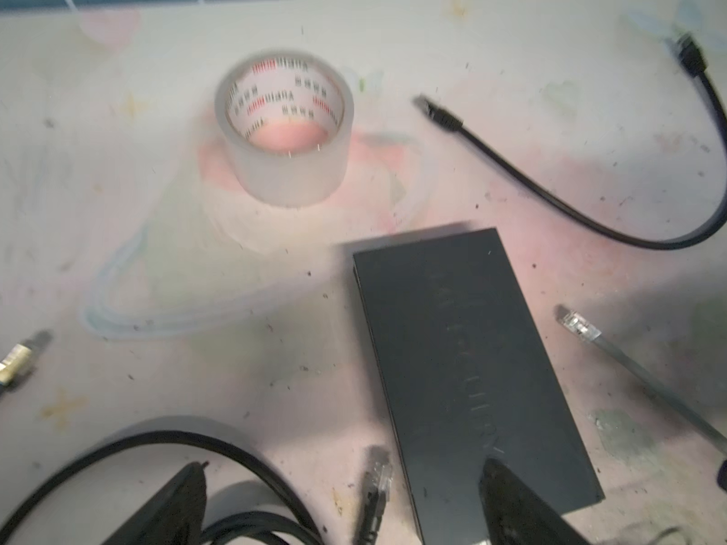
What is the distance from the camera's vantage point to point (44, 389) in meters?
0.166

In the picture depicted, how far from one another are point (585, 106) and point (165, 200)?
386mm

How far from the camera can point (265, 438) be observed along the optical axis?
17.5cm

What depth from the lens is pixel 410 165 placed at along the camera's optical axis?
0.269 metres

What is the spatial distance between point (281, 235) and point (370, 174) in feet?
0.291

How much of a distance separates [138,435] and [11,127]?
0.839 feet

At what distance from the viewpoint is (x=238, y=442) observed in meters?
0.172

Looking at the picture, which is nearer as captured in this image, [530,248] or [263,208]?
[263,208]

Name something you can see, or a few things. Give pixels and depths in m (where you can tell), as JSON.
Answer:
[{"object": "black cables", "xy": [254, 462]}, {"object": "tape roll", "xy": [284, 127], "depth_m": 0.264}]

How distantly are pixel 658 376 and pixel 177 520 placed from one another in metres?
0.299

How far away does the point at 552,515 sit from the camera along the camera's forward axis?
69mm

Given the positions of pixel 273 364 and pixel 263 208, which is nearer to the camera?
pixel 273 364

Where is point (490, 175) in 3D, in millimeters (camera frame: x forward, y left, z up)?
(276, -106, 75)

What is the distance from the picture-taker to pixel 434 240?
0.702 feet

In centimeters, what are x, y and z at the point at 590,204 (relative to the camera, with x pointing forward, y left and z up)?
(27.9, -19.0, 5.2)

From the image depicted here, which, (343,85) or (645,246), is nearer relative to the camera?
(343,85)

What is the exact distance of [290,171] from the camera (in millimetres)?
202

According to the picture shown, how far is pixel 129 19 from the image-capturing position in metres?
0.291
